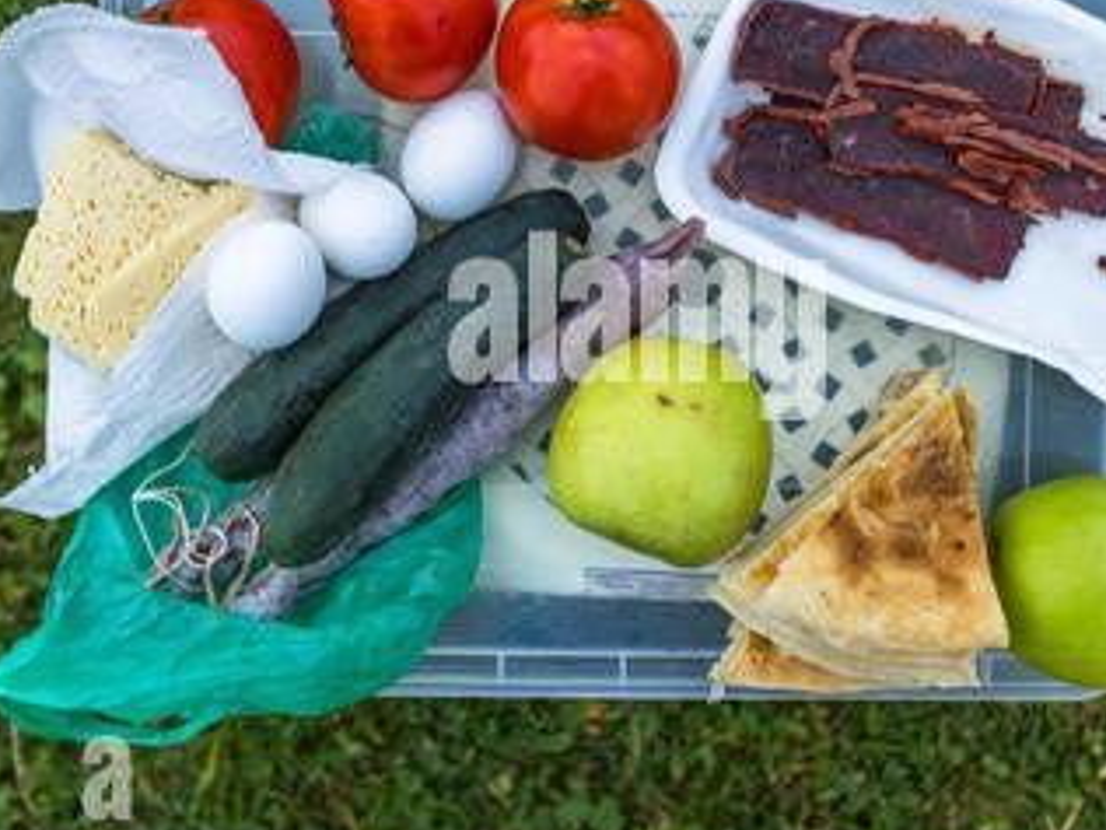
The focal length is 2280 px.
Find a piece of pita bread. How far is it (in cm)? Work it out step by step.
Location: (883, 555)
Edges: (817, 663), (971, 407)
Size in pixels = sqrt((971 - 817)^2 + (663 - 407)^2) = 299 px
Physical size ≈ 11.0 cm
Distance from the camera = focal length * physical size / size in pixels = 2280 * 11.0 / 299 = 83.9 cm
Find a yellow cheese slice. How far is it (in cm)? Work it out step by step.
Location: (113, 243)
Edges: (47, 334), (166, 173)
Size in pixels = sqrt((166 - 47)^2 + (334 - 173)^2) = 200 px
Physical size ≈ 7.5 cm
Distance from the camera = focal length * physical size / size in pixels = 2280 * 7.5 / 200 = 85.5 cm
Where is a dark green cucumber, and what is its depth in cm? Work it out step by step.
Location: (358, 334)
Edges: (201, 457), (558, 190)
Size in pixels = sqrt((558 - 201)^2 + (457 - 190)^2) = 446 px
Physical size ≈ 16.8 cm
Distance from the camera = focal length * physical size / size in pixels = 2280 * 16.8 / 446 = 85.9 cm
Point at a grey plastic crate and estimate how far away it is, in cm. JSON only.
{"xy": [628, 621], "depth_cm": 91.8}
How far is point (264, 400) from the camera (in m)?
0.852
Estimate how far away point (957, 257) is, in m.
0.904
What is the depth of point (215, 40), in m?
0.857
